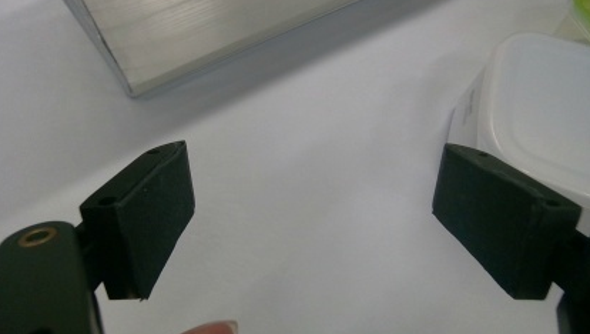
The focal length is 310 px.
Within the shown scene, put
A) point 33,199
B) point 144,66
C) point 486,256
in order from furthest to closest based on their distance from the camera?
point 144,66
point 33,199
point 486,256

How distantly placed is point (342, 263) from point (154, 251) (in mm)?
140

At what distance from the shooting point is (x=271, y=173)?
0.222m

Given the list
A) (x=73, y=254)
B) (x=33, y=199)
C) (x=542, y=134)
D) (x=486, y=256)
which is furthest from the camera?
(x=33, y=199)

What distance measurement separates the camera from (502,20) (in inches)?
12.03

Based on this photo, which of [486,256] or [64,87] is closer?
[486,256]

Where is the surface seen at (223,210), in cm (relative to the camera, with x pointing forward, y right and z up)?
(20.8, -4.8, -2.9)

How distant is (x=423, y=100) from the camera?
258 millimetres

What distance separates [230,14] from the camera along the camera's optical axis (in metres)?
0.267

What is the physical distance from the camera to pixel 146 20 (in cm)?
26.1

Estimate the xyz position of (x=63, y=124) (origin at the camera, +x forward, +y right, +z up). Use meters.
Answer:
(0.230, -0.174, 0.032)

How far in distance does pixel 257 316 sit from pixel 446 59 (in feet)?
0.865

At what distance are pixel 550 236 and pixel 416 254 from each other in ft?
0.459

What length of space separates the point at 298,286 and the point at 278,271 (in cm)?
1.5

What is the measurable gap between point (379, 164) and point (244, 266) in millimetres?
120

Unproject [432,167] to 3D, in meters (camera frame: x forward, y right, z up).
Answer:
(0.231, 0.103, -0.001)

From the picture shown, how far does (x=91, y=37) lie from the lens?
254mm

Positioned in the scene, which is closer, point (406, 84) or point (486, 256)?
point (486, 256)

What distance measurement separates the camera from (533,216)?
70 mm

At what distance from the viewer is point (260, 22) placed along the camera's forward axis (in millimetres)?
266

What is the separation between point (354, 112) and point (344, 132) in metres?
0.021

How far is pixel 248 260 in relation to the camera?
19.5cm

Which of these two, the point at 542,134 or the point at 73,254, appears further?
the point at 542,134
